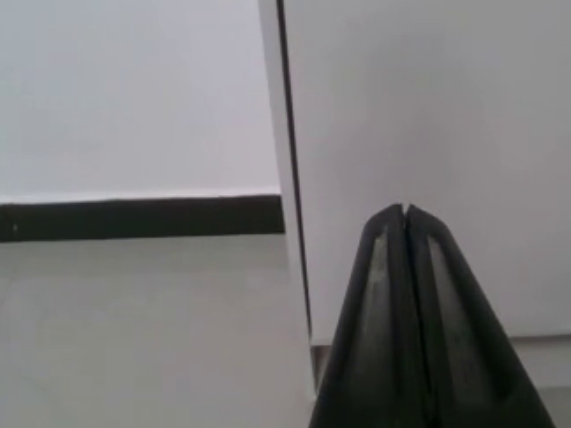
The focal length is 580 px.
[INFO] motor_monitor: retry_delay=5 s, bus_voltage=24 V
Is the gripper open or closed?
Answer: The gripper is closed.
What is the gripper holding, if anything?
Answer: Nothing
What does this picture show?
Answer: A black gripper points toward a plain white panel, with a white wall, a dark baseboard and a pale grey floor to the left.
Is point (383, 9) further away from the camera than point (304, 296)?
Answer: no
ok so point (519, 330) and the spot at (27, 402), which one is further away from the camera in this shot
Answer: the spot at (27, 402)
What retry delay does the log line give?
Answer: The retry delay is 5 s.
